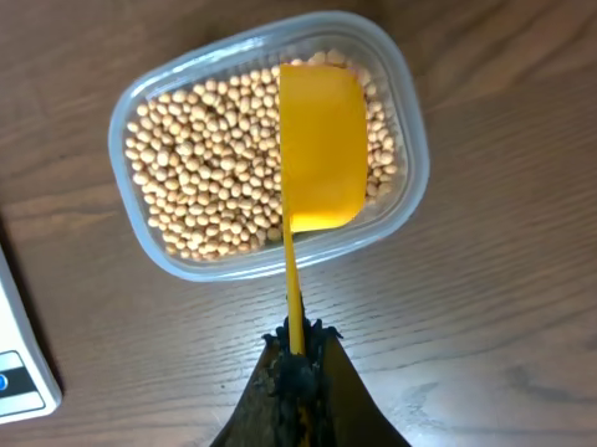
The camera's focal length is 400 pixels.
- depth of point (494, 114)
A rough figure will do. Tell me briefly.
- 0.25 meters from the camera.
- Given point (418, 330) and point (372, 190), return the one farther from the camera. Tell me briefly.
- Point (418, 330) sits farther back.
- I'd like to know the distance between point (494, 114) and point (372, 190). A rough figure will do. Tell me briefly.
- I get 0.10 meters.
